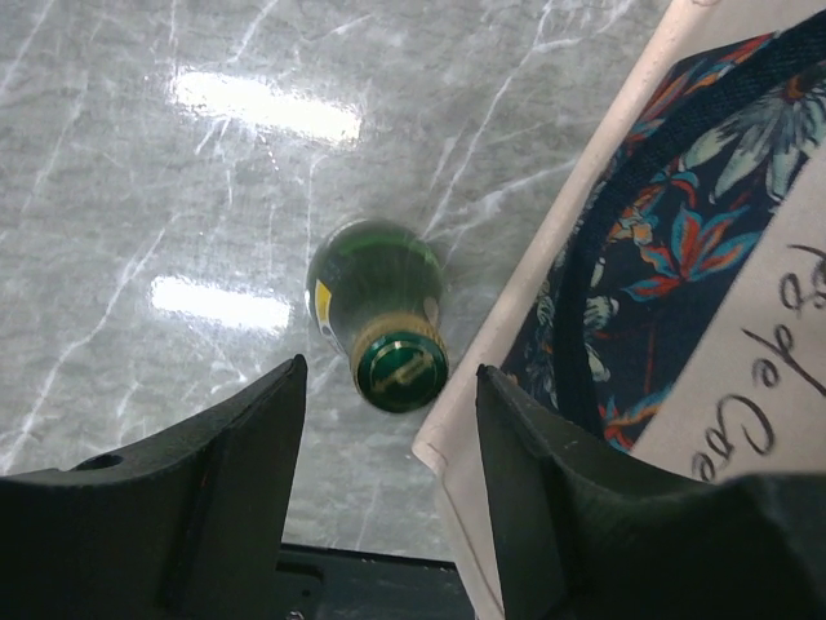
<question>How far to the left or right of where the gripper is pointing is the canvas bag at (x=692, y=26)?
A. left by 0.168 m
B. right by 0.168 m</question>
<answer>B. right by 0.168 m</answer>
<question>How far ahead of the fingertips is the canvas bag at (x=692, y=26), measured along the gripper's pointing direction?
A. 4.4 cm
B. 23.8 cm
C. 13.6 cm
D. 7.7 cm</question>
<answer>B. 23.8 cm</answer>
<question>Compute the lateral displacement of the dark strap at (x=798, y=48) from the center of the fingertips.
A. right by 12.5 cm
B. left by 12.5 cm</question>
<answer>A. right by 12.5 cm</answer>
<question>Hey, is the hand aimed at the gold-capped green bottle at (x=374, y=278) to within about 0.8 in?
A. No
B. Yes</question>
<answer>B. Yes</answer>
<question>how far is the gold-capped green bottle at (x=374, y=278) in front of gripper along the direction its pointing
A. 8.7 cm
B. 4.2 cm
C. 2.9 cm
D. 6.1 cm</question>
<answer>B. 4.2 cm</answer>
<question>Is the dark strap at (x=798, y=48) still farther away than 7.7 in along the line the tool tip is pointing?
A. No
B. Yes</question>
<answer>A. No</answer>
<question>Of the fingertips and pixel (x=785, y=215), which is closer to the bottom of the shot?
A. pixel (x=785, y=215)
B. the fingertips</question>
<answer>B. the fingertips</answer>
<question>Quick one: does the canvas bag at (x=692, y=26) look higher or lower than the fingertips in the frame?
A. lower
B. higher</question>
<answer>B. higher</answer>
